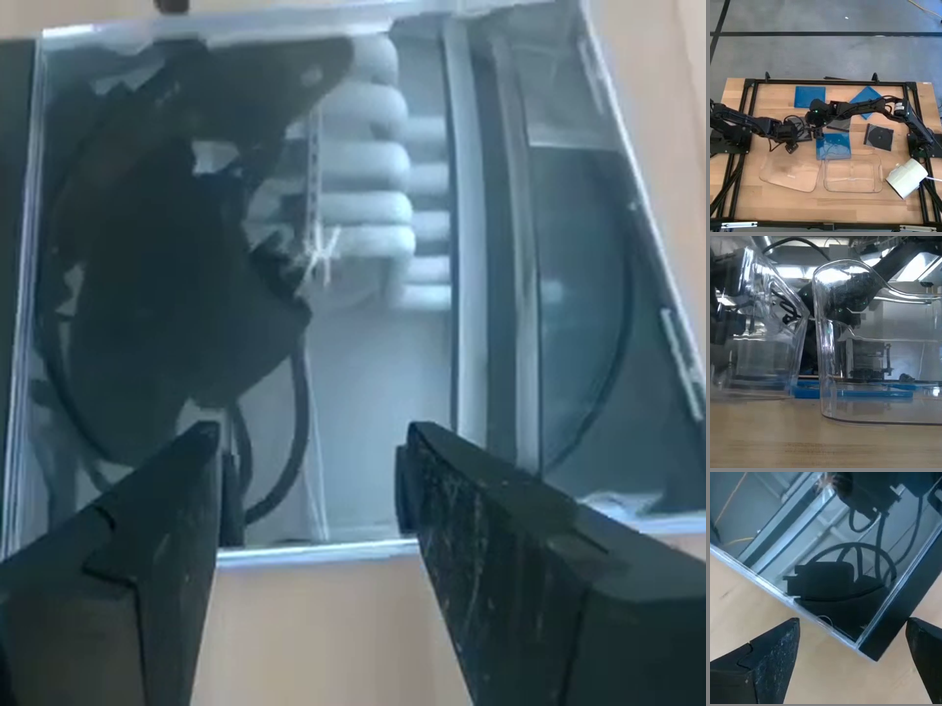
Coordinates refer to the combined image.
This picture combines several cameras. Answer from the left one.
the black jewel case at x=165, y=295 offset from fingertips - left by 3.1 cm, up by 2.1 cm, forward by 3.2 cm
